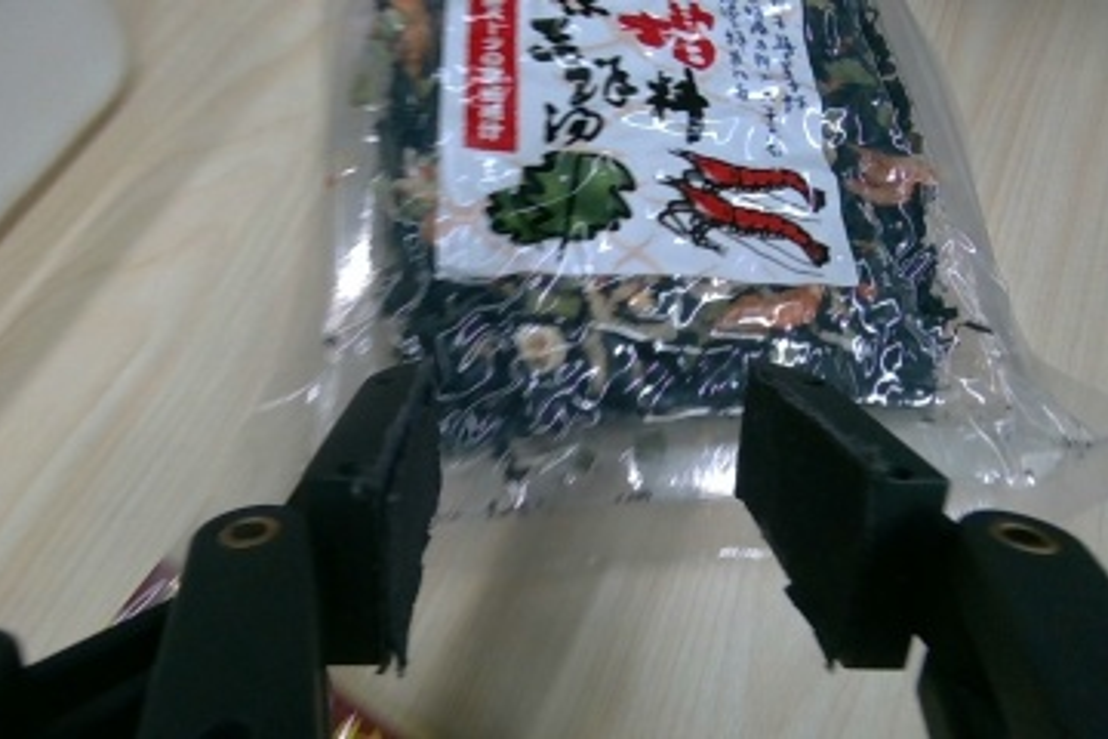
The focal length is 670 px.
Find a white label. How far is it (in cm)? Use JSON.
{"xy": [635, 161], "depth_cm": 16.2}
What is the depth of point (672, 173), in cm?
16.2
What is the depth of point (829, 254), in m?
0.159
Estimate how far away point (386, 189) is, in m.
0.159
